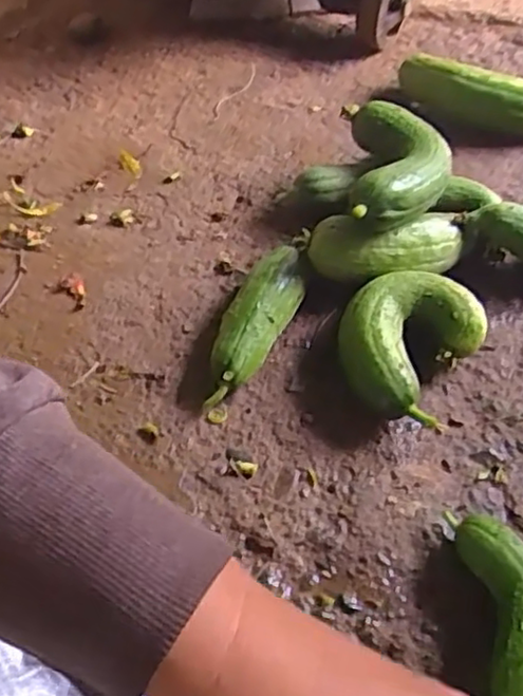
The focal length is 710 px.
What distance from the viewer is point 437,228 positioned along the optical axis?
0.671m

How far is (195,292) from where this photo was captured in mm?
691

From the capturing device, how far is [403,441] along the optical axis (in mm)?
603

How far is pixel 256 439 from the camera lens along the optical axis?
1.958 feet

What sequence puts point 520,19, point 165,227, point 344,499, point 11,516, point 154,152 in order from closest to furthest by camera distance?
1. point 11,516
2. point 344,499
3. point 165,227
4. point 154,152
5. point 520,19

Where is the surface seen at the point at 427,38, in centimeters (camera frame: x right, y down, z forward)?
(23.4, -43.7, 98.5)

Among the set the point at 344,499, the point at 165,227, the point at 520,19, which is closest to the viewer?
the point at 344,499

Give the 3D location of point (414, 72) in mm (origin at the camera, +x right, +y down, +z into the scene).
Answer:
(183, -330, 837)

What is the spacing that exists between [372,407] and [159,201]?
0.338 metres

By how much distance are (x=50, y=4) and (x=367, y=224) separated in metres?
0.728

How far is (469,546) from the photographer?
1.718 feet

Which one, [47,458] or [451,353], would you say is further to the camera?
[451,353]

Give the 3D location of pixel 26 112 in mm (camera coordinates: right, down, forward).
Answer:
(-297, -299, 870)

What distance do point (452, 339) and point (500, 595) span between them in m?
0.213

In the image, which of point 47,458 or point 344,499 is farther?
point 344,499

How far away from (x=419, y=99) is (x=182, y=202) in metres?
0.326

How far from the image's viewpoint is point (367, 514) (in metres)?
0.560

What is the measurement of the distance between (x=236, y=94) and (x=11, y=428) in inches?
29.65

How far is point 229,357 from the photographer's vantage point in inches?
23.65

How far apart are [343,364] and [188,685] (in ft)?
1.425

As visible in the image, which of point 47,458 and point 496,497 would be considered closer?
point 47,458

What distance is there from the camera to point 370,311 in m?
0.607

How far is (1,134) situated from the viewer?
0.837m
